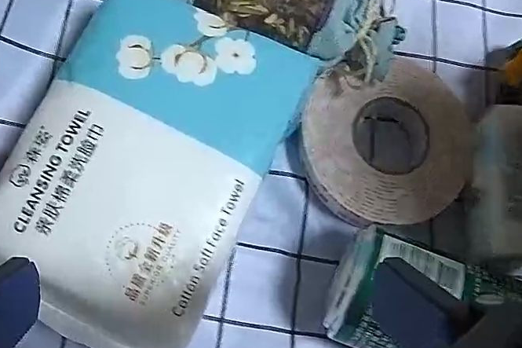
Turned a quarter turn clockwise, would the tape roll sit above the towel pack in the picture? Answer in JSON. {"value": "no"}
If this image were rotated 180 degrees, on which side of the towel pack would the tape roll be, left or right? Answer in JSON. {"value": "left"}
